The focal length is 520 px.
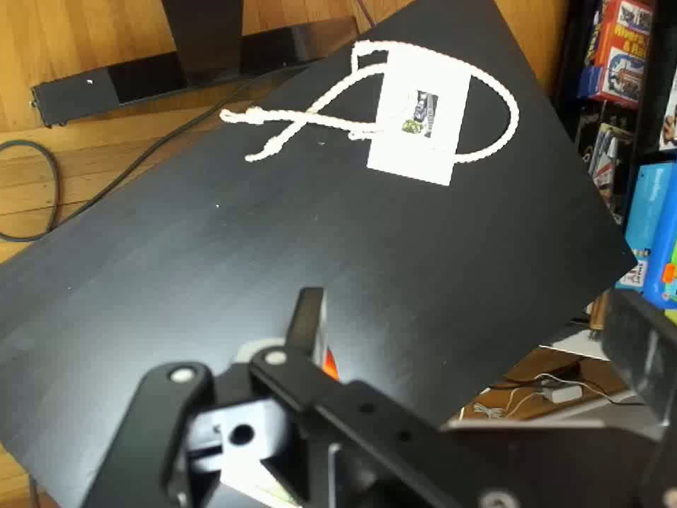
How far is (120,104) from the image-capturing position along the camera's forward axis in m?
1.240

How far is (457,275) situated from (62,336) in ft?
1.805

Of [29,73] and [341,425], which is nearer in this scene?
[341,425]

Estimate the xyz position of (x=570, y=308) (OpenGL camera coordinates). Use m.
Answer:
(0.377, -0.089, -0.824)

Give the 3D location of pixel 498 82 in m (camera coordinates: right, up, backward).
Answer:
(0.243, 0.260, -0.776)

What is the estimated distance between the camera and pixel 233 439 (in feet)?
0.380

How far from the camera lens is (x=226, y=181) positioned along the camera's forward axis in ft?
2.338

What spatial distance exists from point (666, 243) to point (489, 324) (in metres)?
0.366

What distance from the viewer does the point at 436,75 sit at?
75.9 cm

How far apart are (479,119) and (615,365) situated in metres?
0.683

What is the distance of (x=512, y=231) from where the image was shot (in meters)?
0.796

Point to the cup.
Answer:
(330, 365)

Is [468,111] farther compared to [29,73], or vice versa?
[29,73]

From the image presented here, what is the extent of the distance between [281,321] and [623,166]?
0.854m

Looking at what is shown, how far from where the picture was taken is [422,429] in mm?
85

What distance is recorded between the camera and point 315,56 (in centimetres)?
132.1

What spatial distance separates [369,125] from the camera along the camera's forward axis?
0.746 m

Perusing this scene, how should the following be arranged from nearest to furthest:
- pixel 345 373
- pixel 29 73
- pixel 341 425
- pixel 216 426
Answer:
pixel 341 425
pixel 216 426
pixel 345 373
pixel 29 73
